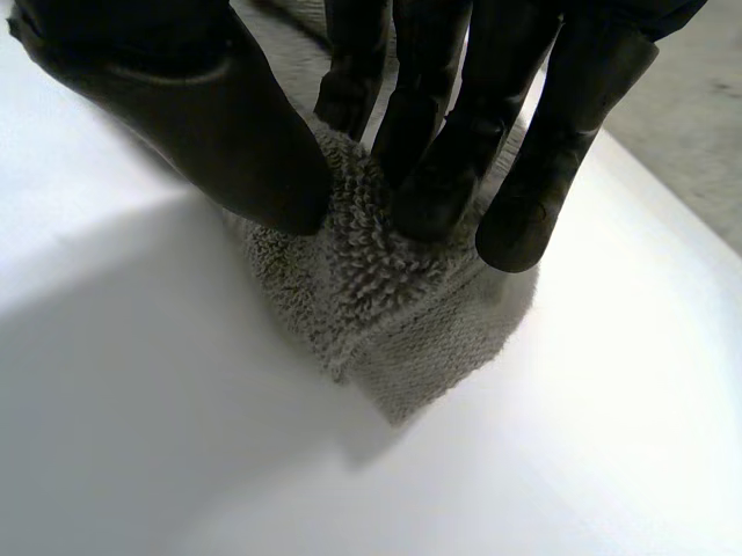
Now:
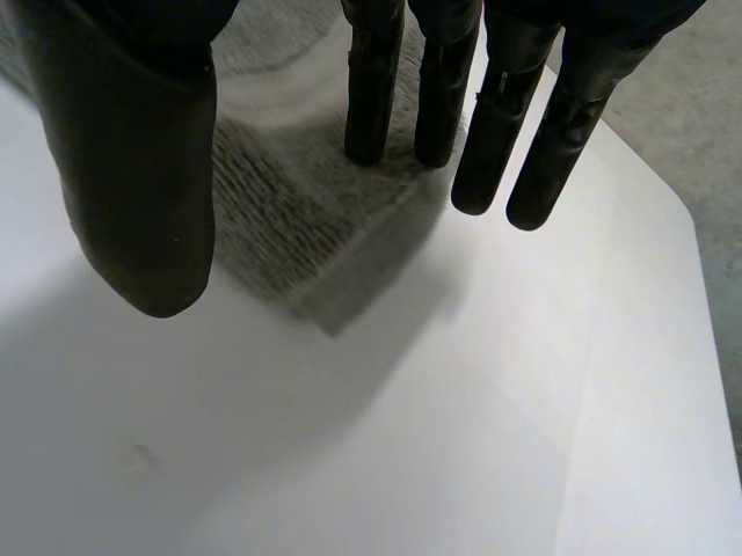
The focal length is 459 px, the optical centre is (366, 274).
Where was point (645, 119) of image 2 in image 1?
[730, 203]
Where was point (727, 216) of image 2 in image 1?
out of view
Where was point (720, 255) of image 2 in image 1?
out of view
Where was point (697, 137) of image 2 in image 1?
out of view
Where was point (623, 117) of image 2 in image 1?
[705, 199]
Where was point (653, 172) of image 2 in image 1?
[740, 258]
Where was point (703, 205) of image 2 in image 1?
out of view
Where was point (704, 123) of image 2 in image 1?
out of view
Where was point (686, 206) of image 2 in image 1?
out of view
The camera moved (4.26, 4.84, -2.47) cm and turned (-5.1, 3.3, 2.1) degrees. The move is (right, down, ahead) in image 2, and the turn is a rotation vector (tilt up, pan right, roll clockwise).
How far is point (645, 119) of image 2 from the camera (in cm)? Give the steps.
Match in image 1: (730, 203)
Lens distortion: small
Without the rotation = (730, 203) rotated by (5.1, -3.3, -2.1) degrees = (692, 152)
Disparity in x = 692 − 645 = 47 px
Pixels from centre = 692 − 366 = 326 px
Depth = (focal length × move right − pixels from centre × move ahead) ÷ disparity = (459 × 4.26 − 326 × (-2.47)) ÷ 47 = (1955.34 − (-805.22)) ÷ 47 = 2760.56 ÷ 47 = 58.7 cm
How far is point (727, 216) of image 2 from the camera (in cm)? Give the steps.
Match in image 1: out of view, so can't triangulate
Depth by eye ≈ 58.4 cm
